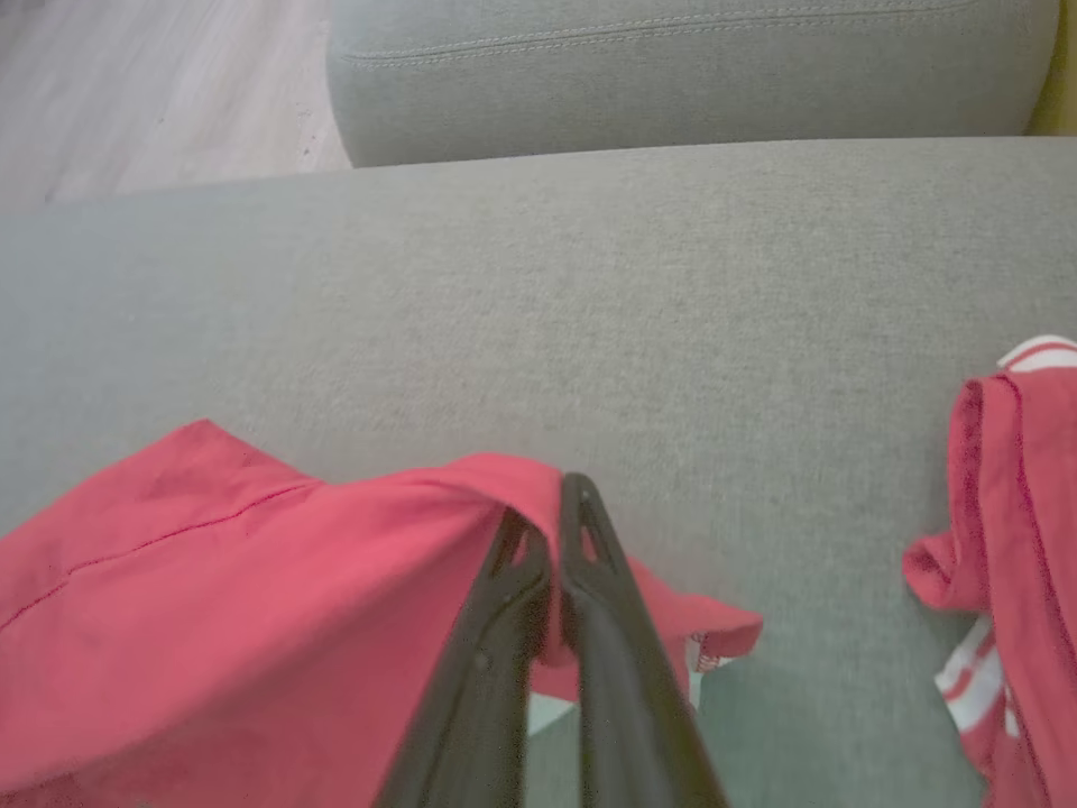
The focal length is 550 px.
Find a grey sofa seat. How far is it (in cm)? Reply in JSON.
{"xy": [470, 80], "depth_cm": 42.5}
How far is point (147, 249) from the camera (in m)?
0.358
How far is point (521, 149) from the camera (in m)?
0.450
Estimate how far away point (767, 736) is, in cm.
18.4
